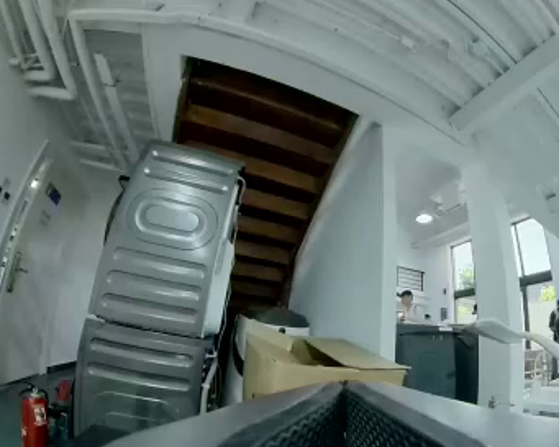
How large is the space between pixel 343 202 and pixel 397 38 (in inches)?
49.48

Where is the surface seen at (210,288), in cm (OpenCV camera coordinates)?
(-29.7, 26.9, 103.3)

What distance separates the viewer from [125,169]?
8.844 ft

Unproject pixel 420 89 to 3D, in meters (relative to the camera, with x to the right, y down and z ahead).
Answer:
(0.993, -1.055, 1.587)

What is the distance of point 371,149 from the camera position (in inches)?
69.15

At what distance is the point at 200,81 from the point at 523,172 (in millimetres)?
3082

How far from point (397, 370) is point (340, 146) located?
5.525 feet

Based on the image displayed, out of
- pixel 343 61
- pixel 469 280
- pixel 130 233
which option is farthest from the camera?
pixel 469 280

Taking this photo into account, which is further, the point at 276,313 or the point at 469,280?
the point at 469,280

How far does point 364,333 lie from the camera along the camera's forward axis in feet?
3.95

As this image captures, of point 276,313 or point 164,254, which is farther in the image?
point 276,313

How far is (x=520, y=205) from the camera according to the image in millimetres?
1903

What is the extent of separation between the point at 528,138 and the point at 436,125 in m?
1.09

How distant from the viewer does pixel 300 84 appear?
1.54 meters

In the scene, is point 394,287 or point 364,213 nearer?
point 394,287

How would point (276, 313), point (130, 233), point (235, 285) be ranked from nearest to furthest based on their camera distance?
1. point (130, 233)
2. point (276, 313)
3. point (235, 285)

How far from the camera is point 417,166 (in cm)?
278.0

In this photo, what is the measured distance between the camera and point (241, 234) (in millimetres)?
2470

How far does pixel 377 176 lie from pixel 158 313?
1.45 m

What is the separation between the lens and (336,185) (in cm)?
229.7

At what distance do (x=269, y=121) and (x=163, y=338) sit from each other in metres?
1.64

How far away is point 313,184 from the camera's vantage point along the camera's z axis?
2162mm

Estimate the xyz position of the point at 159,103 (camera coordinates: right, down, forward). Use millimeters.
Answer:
(-925, -914, 1826)
